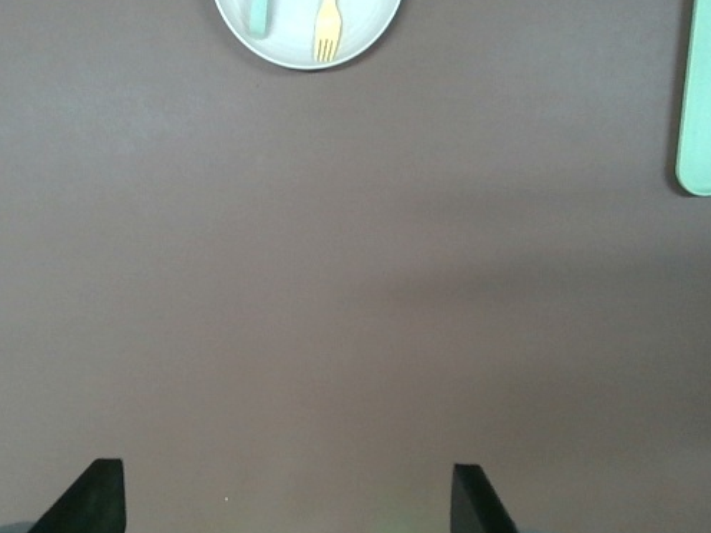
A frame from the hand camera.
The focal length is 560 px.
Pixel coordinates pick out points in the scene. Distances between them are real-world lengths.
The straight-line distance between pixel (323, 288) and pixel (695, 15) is 49.5cm.
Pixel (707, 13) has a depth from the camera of 61.5cm.
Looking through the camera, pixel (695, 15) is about 61.4cm away.
